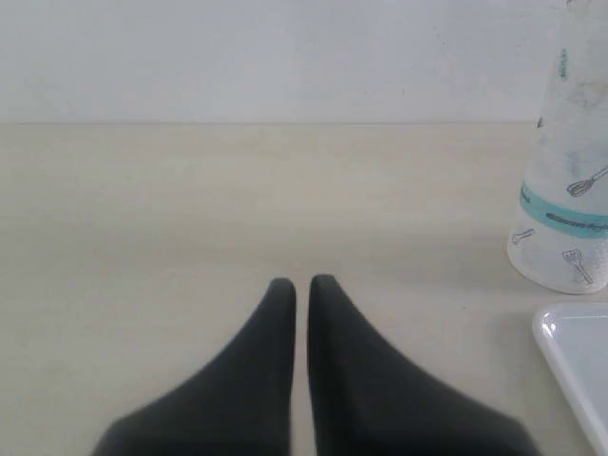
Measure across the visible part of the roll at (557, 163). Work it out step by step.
Actual size ≈ 18.6 cm
Edges: (557, 50), (557, 291)
Apparent size = 291 − 50 = 241 px
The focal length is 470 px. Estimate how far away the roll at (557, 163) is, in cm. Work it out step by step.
Distance = focal length × actual size ÷ apparent size = 470 × 18.6 ÷ 241 = 36.3 cm
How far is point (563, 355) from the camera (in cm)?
32.3
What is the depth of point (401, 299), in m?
0.377
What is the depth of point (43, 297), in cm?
38.7
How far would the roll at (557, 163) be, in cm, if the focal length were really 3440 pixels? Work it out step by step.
Distance = focal length × actual size ÷ apparent size = 3440 × 18.6 ÷ 241 = 265.5 cm
